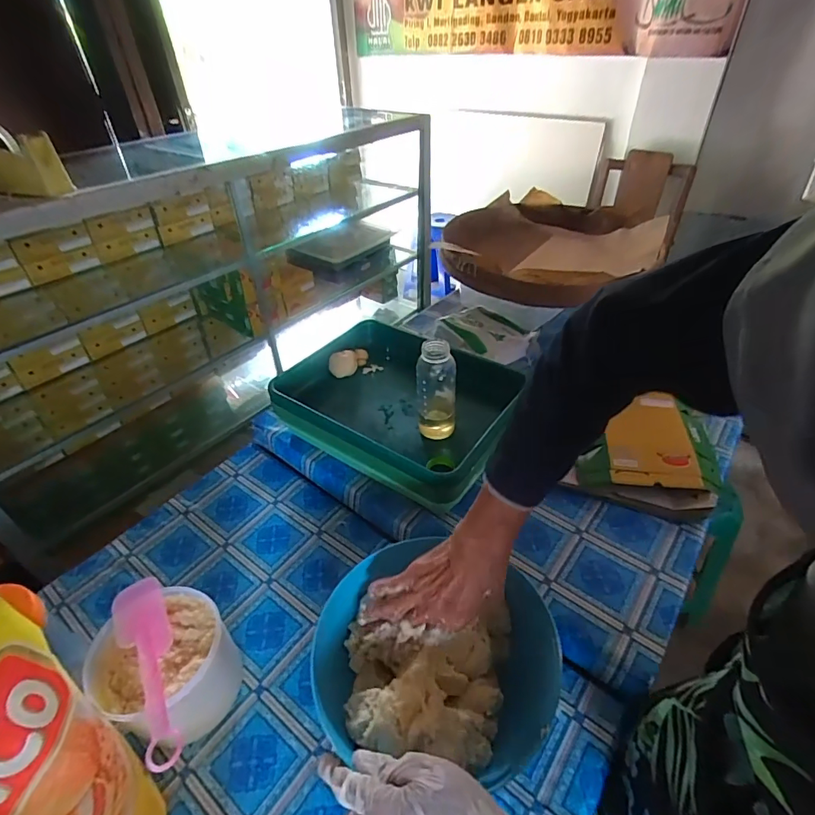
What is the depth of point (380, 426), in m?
0.724
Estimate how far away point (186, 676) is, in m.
0.440
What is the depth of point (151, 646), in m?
0.440
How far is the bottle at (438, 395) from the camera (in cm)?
67.8
